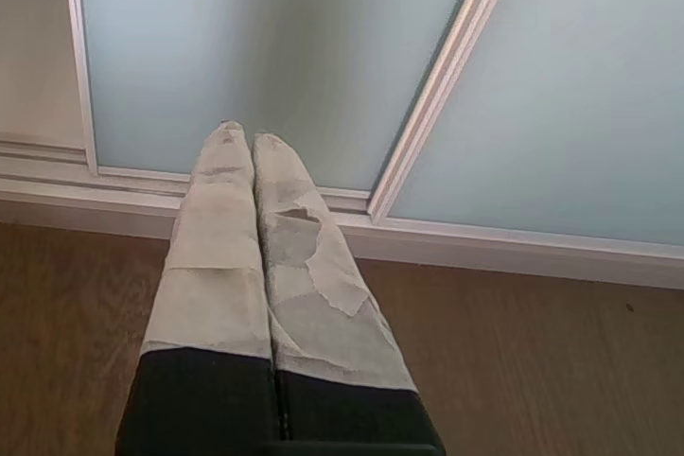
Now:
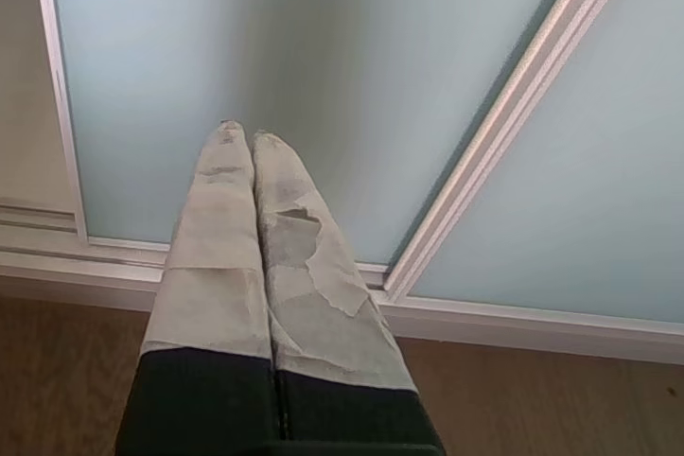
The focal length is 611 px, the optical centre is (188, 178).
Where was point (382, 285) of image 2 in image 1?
[365, 209]
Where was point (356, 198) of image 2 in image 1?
[339, 120]
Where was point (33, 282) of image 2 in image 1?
[47, 209]
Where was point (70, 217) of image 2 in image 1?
[82, 152]
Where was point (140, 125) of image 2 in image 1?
[147, 49]
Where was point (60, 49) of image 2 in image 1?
out of view
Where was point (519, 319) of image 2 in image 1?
[490, 239]
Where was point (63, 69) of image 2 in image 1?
out of view
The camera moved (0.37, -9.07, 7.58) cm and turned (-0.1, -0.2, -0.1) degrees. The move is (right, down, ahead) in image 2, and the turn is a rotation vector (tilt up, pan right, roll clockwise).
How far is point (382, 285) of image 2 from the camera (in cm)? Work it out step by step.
Same point in image 1: (365, 209)
Lens distortion: small
With the camera's turn undone = (365, 209) rotated by (0.1, 0.2, 0.1) degrees = (367, 208)
Disparity in y = 208 - 285 = -77 px
Pixels from centre = 208 - 178 = 30 px
Depth = (focal length · move down - pixels from centre · move ahead) / disparity = (611 · (-9.07) - 30 · 7.58) / (-77) = (-5541.77 - 227.4) / (-77) = -5769.17 / (-77) = 74.9 cm
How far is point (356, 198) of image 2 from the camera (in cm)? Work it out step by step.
Same point in image 1: (339, 120)
Lens distortion: small
With the camera's turn undone = (339, 120) rotated by (0.1, 0.2, 0.1) degrees = (341, 119)
Disparity in y = 119 - 198 = -79 px
Pixels from centre = 119 - 178 = -59 px
Depth = (focal length · move down - pixels from centre · move ahead) / disparity = (611 · (-9.07) - (-59) · 7.58) / (-79) = (-5541.77 - (-447.22)) / (-79) = -5094.55 / (-79) = 64.5 cm
